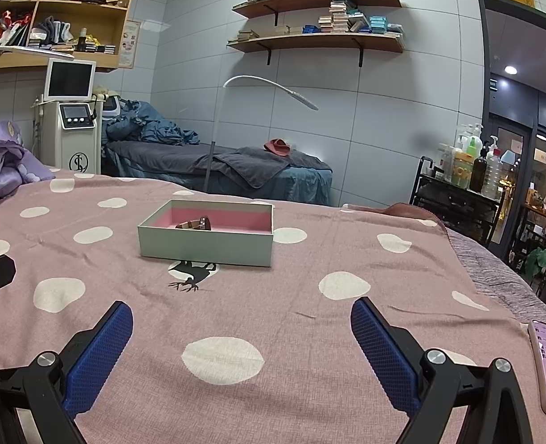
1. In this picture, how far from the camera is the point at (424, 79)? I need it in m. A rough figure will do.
1.14
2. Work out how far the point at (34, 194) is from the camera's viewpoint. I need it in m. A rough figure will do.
0.49
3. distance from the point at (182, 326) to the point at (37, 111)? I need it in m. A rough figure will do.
1.71
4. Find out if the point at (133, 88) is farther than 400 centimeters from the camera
no
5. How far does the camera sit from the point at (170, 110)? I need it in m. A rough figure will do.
2.44
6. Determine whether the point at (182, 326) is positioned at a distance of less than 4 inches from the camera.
no
